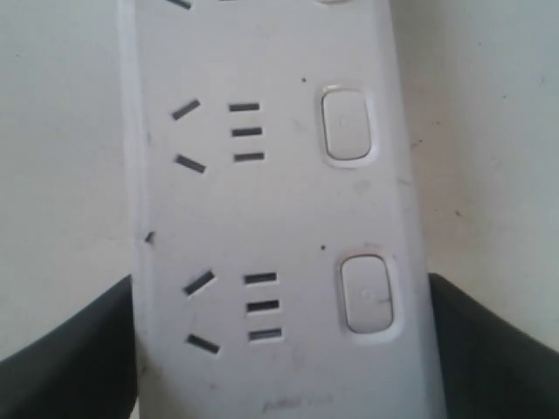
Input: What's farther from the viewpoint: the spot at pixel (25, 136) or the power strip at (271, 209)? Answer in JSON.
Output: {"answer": "spot at pixel (25, 136)"}
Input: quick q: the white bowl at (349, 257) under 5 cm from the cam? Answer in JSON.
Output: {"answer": null}
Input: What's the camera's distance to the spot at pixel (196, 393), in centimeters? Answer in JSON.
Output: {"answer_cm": 9.4}
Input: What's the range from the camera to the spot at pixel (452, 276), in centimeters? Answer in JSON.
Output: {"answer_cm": 15.3}
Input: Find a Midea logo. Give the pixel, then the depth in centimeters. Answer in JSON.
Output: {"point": null, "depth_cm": null}
